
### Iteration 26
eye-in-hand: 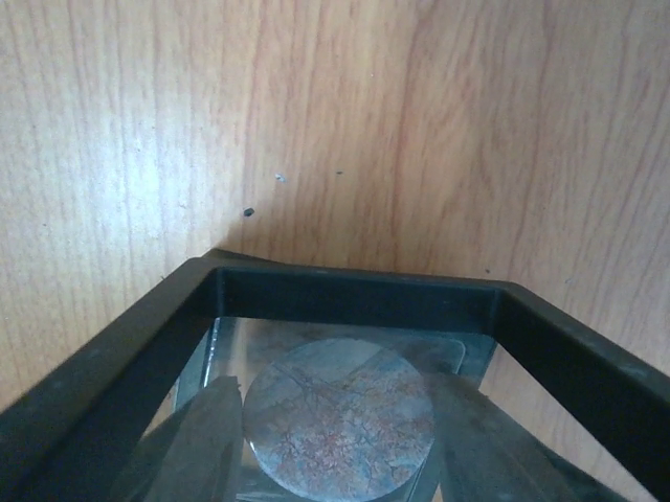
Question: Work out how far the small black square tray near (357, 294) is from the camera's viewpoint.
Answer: around 0.081 metres


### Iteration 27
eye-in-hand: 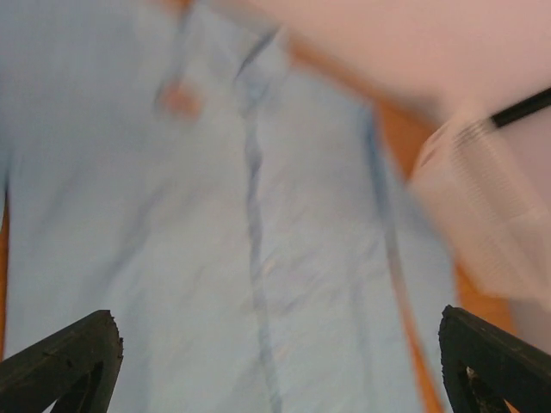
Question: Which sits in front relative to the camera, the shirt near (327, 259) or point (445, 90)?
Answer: the shirt near (327, 259)

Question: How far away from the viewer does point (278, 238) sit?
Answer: around 0.368 metres

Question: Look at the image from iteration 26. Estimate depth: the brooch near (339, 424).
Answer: around 0.086 metres

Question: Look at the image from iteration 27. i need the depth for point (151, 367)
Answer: around 0.249 metres

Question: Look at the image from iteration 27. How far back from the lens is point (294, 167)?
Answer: around 0.423 metres

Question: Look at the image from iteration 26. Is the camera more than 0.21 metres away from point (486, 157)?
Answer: no

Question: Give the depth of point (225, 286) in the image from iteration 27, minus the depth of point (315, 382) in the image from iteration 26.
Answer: 0.221 metres

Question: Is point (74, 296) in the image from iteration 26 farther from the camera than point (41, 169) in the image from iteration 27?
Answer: no

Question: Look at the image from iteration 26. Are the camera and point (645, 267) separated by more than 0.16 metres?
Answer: no

